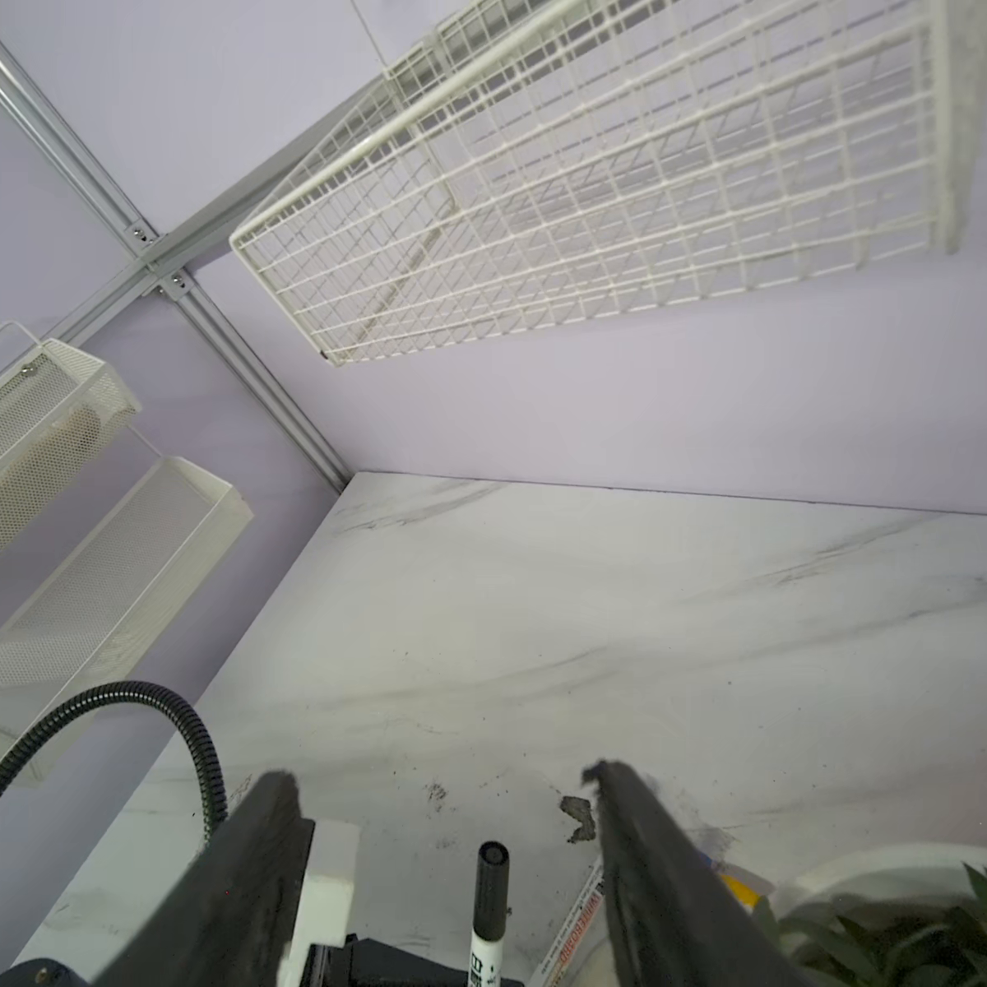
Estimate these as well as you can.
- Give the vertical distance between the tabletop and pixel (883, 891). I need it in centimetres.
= 13.8
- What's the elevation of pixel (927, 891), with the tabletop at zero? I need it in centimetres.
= 13.8
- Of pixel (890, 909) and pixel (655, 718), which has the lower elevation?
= pixel (655, 718)
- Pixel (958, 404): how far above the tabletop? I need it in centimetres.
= 9.2
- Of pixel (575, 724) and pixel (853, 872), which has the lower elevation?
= pixel (575, 724)
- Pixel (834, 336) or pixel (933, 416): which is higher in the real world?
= pixel (834, 336)
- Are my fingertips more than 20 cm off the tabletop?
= yes
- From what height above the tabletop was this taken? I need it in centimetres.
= 40.0
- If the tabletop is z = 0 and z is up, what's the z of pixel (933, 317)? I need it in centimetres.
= 15.2
